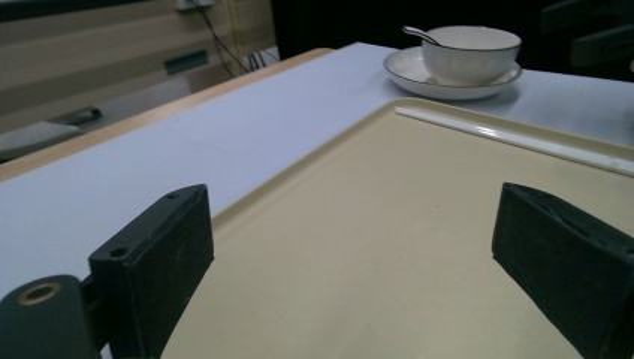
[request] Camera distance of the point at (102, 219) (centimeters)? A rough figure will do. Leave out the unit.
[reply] 27
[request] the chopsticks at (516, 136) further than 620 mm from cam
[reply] No.
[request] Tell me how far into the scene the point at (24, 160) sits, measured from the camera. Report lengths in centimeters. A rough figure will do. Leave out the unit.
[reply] 38
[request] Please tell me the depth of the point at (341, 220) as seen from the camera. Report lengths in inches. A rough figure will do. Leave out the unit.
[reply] 10
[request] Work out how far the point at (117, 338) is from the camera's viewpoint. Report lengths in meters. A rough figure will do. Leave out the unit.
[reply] 0.06
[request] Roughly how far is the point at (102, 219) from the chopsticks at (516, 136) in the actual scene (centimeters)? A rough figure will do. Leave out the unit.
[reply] 40
